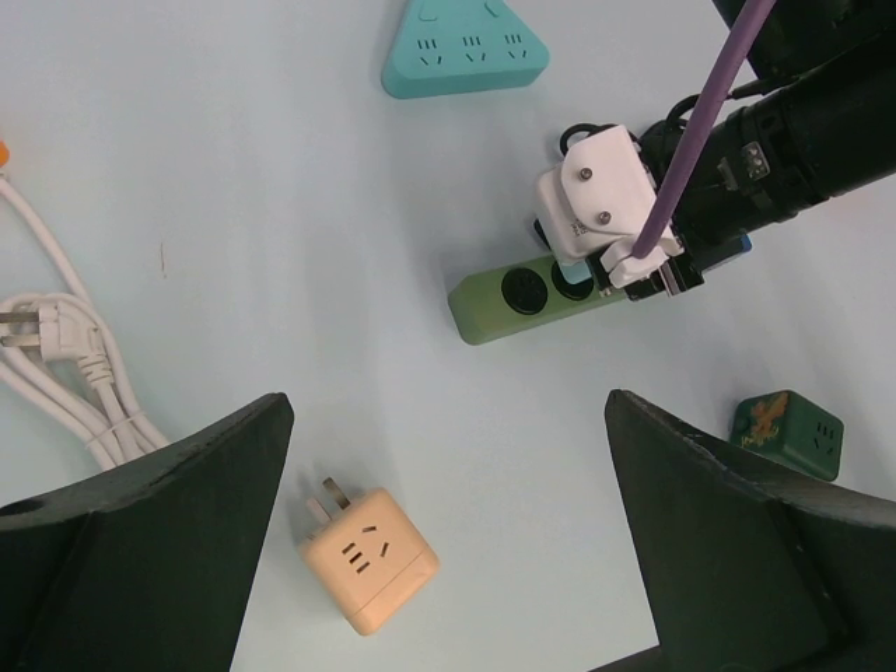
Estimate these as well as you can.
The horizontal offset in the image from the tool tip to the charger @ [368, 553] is 44mm left.
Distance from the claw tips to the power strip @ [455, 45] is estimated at 401mm.
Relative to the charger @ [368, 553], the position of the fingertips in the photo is higher.
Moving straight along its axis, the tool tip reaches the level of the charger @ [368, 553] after 18mm.
